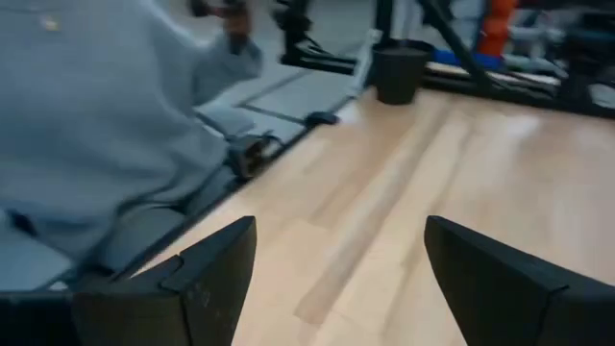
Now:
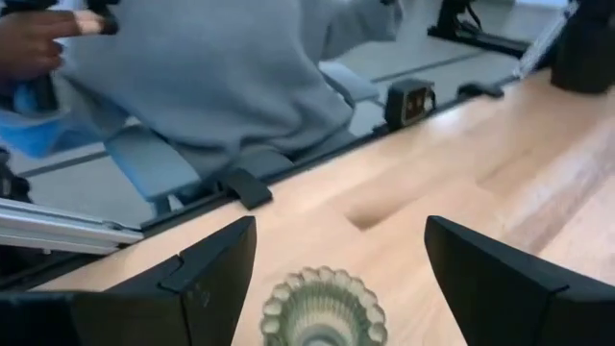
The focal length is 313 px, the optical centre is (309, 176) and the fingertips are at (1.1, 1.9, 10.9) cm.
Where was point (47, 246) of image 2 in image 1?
out of view
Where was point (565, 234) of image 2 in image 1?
[371, 251]
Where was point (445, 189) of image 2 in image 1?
[285, 235]
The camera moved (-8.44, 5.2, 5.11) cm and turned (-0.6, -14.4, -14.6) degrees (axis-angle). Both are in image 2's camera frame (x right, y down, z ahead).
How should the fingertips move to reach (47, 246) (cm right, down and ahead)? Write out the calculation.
In image 1: out of view, so can't triangulate
Estimated depth ≈ 20.1 cm
Right of the camera ≈ -17.0 cm
Down from the camera ≈ 4.6 cm
Offset = (right, down, depth) - fingertips = (-17.0, 4.6, 20.1) - (1.1, 1.9, 10.9) = (-18.1, 2.7, 9.2) cm
Is that point where the fingertips would close? no
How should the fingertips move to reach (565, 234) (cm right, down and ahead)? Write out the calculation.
In image 1: (371, 251)
Lens distortion: small
With the camera's turn undone = (371, 251) rotated by (0.6, 14.4, 14.6) degrees = (435, 278)
Disparity in x = 435 - 565 = -130 px
Pixels from centre = 435 - 309 = 126 px
Depth = (focal length · move right - pixels from centre · move ahead) / disparity = (313 · (-8.44) - 126 · 5.11) / (-130) = (-2641.72 - 643.86) / (-130) = -3285.58 / (-130) = 25.3 cm
Right of the camera ≈ 21.0 cm
Down from the camera ≈ 4.7 cm
Offset = (right, down, depth) - fingertips = (21.0, 4.7, 25.3) - (1.1, 1.9, 10.9) = (19.9, 2.8, 14.4) cm
Is that point where the fingertips would close? no
